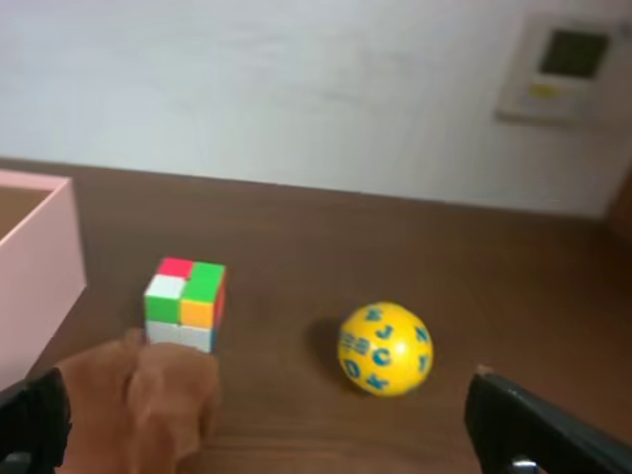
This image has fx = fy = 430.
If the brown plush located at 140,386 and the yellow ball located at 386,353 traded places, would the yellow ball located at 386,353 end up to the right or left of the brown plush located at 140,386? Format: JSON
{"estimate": "left"}
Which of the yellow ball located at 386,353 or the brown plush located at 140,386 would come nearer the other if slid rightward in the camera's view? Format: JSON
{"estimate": "the brown plush"}
